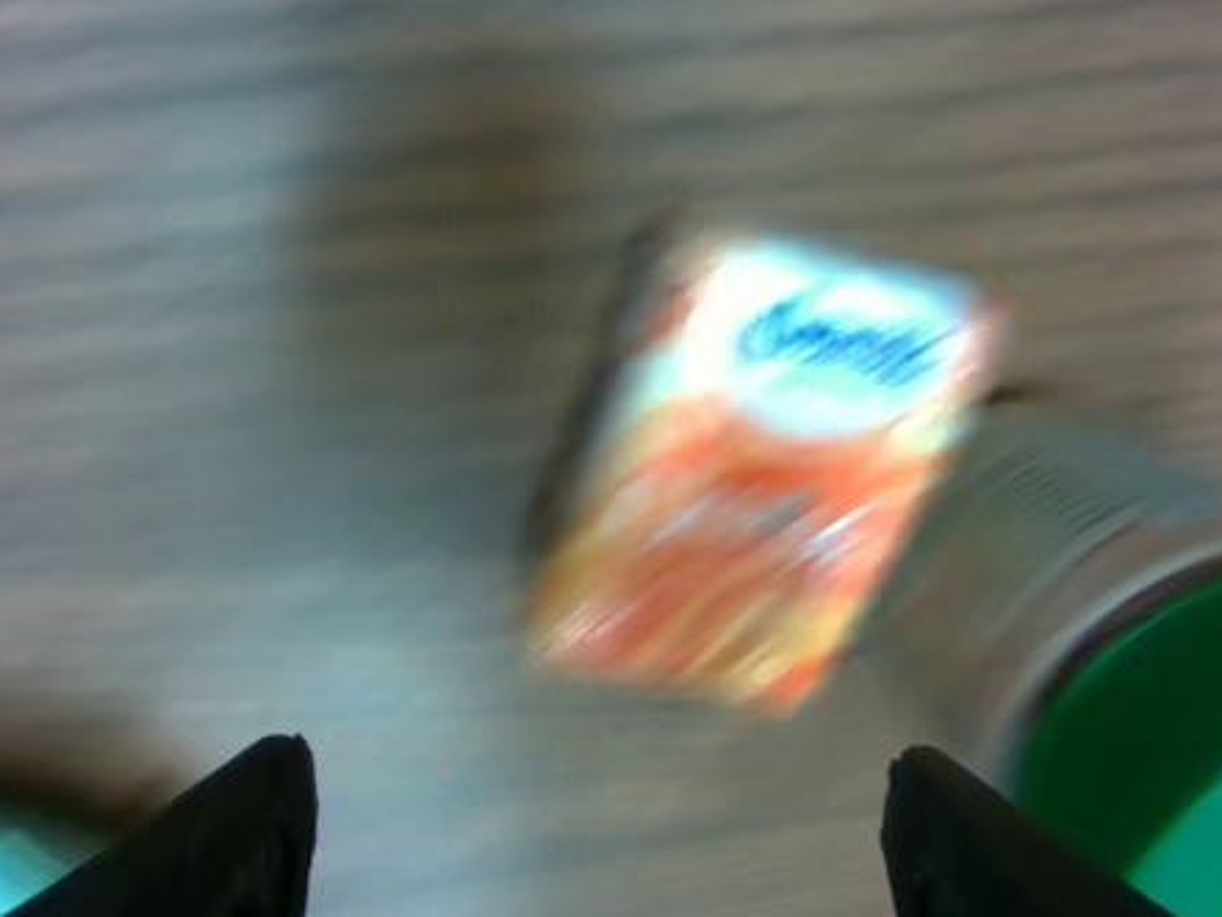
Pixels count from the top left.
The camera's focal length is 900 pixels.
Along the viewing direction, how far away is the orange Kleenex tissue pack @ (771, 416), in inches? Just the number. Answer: 5.2
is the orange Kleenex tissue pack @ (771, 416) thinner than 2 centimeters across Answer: No.
